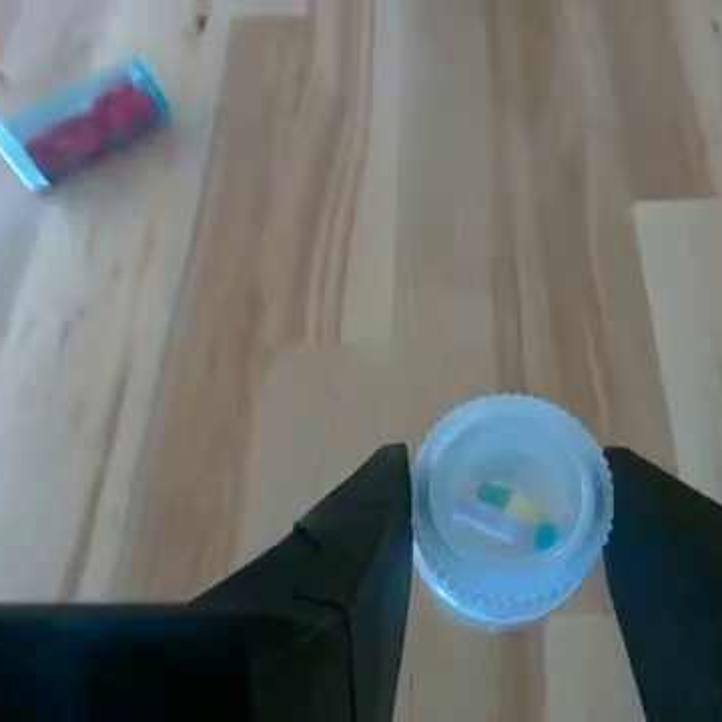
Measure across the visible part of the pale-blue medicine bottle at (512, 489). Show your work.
Actual size ≈ 3.6 cm
Endpoints: (512, 396), (512, 624)
Apparent size = 624 - 396 = 228 px
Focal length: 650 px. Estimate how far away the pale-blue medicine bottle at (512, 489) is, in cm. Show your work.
Depth = focal length × actual size / apparent size = 650 × 3.6 / 228 = 10.3 cm
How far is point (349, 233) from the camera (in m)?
0.240
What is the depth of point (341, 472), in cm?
20.1
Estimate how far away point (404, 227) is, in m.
0.240
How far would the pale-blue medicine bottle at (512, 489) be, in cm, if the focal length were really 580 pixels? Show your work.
Depth = focal length × actual size / apparent size = 580 × 3.6 / 228 = 9.2 cm
